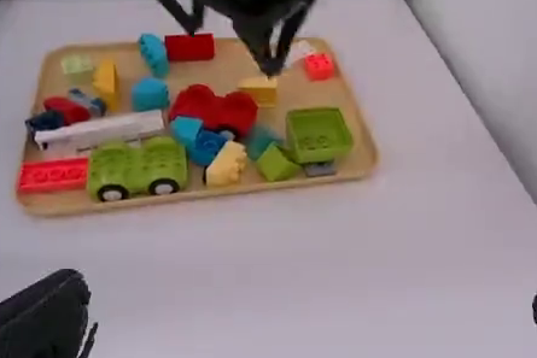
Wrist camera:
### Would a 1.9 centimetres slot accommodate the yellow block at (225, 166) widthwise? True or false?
false

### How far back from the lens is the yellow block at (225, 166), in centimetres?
48.6 centimetres

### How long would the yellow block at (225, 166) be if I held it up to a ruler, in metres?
0.054 metres

